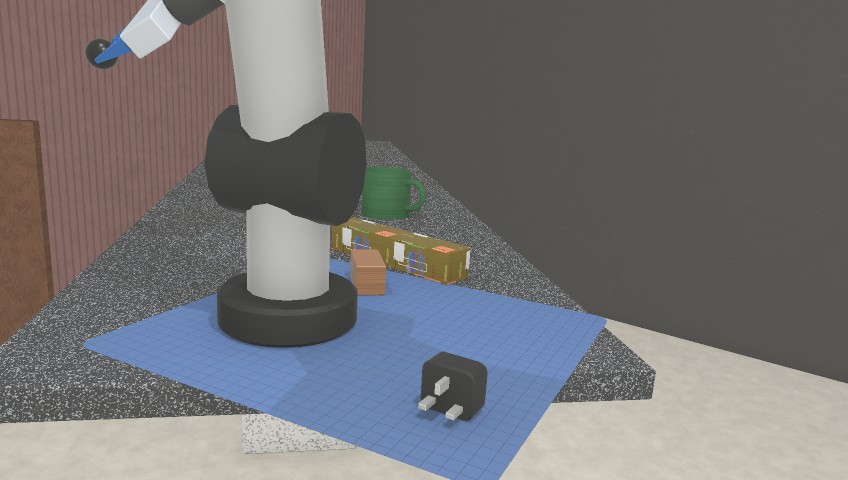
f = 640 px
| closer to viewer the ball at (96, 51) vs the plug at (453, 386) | The plug. |
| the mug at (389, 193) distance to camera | 106.1 cm. |
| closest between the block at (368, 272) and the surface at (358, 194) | The surface at (358, 194). |
